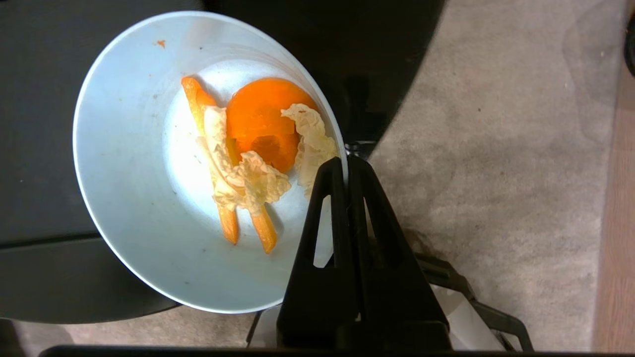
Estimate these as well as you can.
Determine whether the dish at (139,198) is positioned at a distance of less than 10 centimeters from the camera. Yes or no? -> no
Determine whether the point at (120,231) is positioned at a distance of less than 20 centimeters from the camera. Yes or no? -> yes
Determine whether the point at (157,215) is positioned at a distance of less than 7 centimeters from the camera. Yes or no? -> no
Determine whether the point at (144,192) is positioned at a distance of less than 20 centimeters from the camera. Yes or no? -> yes
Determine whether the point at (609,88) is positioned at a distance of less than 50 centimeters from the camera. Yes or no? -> no
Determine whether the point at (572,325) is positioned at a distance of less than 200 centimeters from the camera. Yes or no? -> yes
